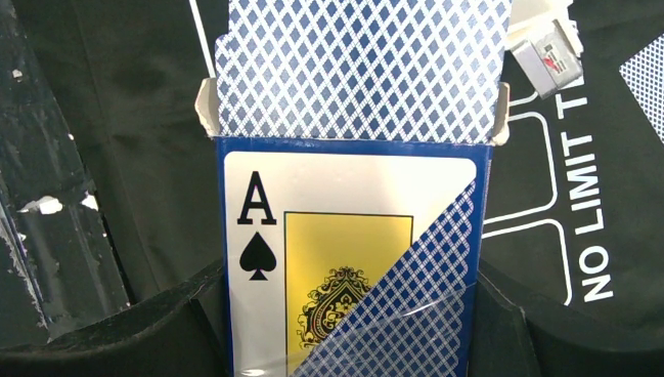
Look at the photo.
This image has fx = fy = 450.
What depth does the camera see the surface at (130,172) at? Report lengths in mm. 316 millimetres from the camera.
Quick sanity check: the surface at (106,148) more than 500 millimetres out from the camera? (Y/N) N
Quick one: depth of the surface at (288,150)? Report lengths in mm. Roughly 106 millimetres.
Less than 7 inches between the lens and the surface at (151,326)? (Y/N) Y
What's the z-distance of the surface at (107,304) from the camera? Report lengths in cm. It's about 33.3 centimetres away.
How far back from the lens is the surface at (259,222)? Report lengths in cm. 10.9 centimetres.
